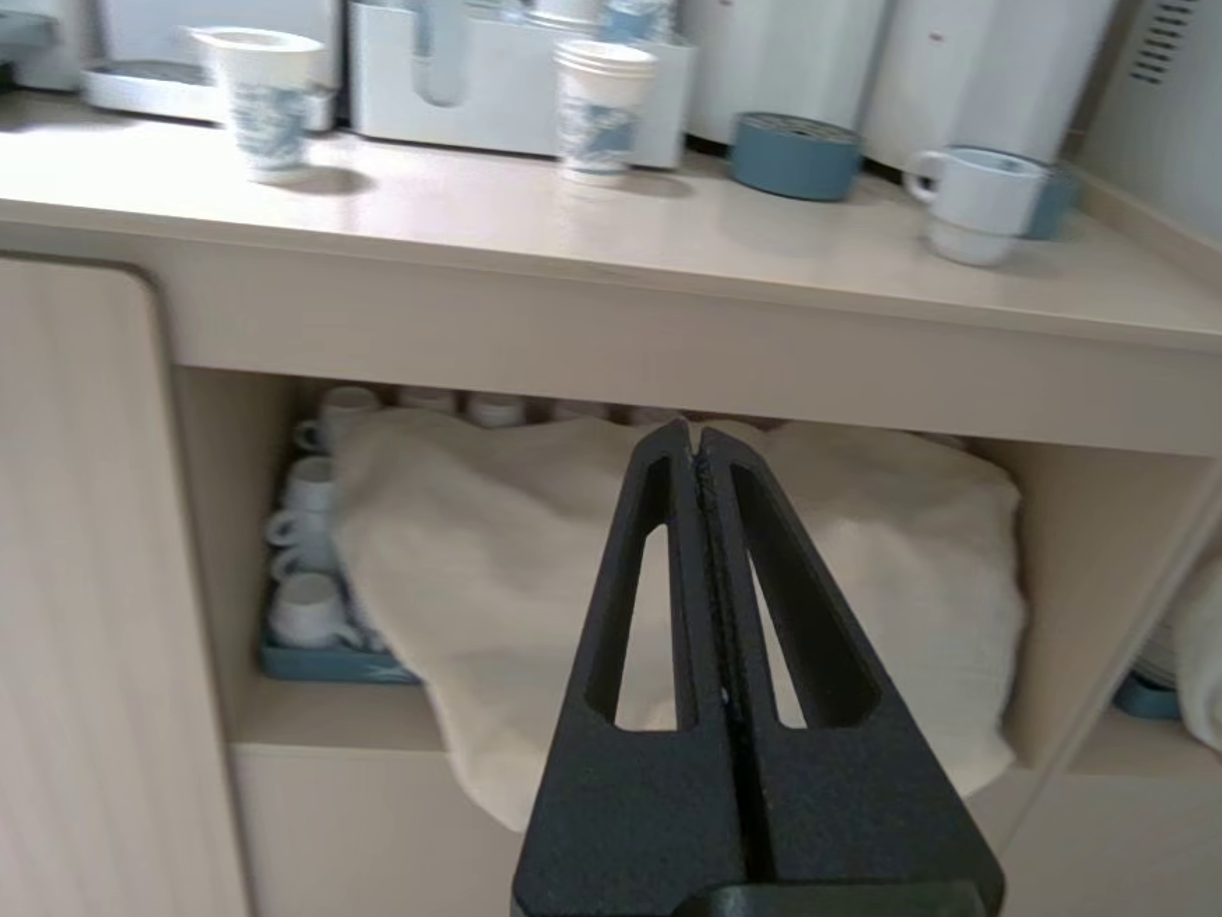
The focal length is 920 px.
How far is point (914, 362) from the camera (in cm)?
66.3
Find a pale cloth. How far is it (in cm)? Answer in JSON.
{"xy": [476, 508], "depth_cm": 88.5}
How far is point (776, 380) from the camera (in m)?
0.664
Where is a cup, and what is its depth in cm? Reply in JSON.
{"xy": [606, 69], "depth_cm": 70.3}
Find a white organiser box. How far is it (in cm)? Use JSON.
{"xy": [500, 122], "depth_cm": 77.9}
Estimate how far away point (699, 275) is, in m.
0.611
